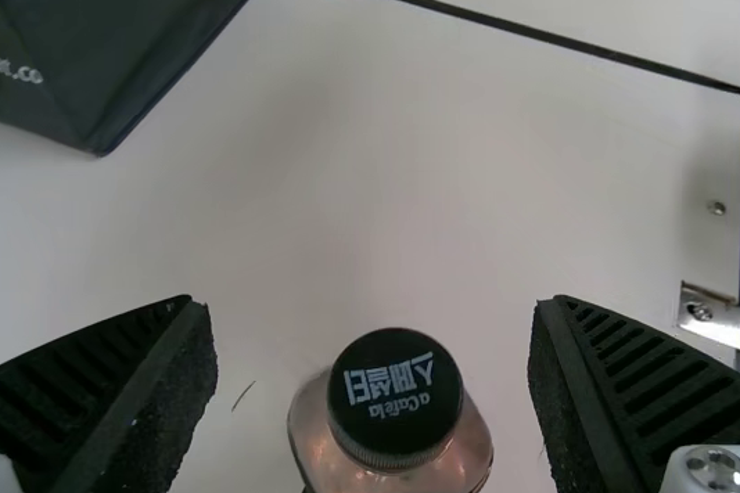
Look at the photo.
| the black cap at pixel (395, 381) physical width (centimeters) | 4 |
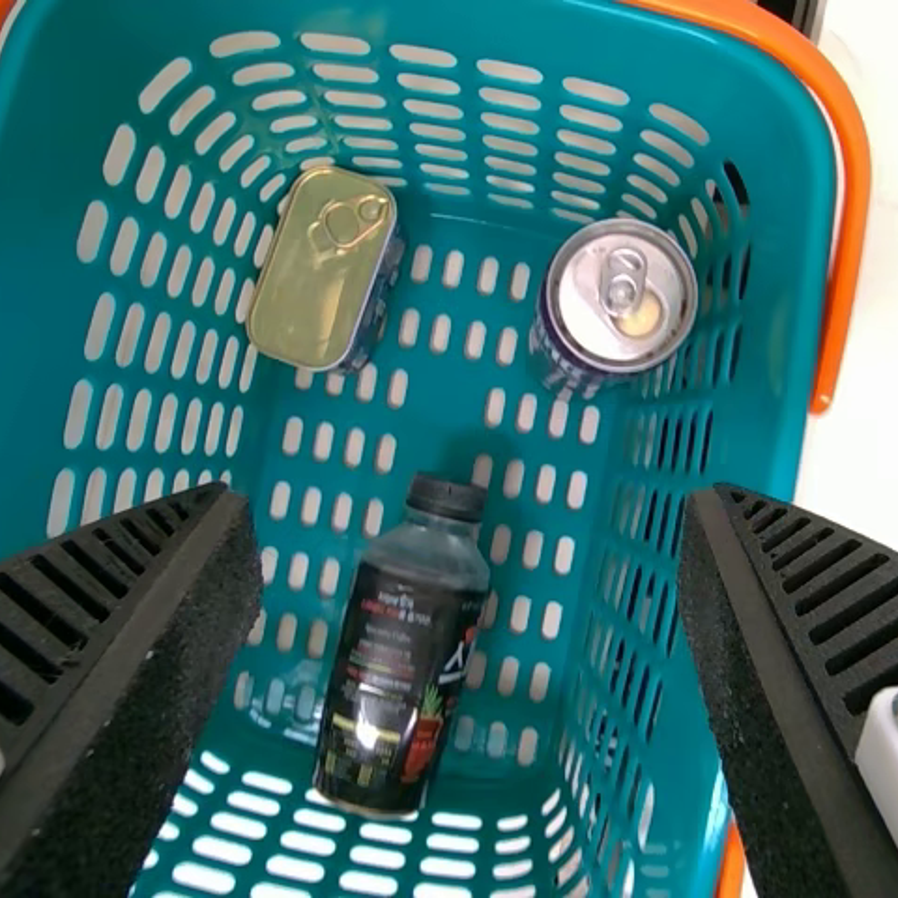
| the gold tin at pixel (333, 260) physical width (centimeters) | 6 |
